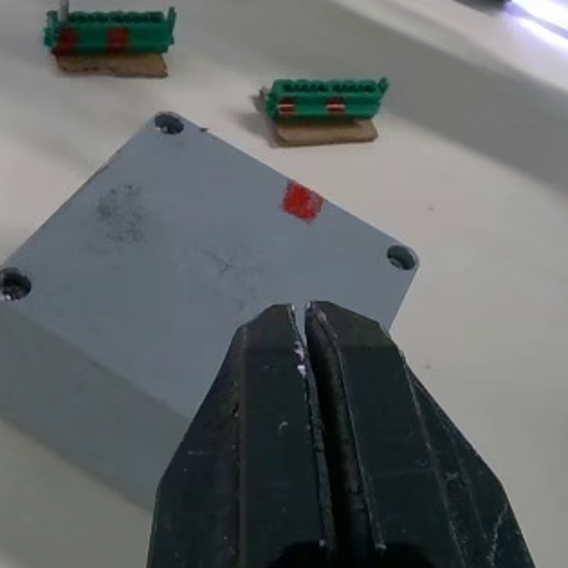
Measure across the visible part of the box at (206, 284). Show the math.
True size ~ 8.3 cm
Edge pixels: (48, 444), (304, 187)
Size in pixels = sqrt((304 - 48)**2 + (444 - 187)**2) = 363 px
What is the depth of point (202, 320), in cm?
13.8
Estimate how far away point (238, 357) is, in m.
0.077
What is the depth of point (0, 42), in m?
0.240
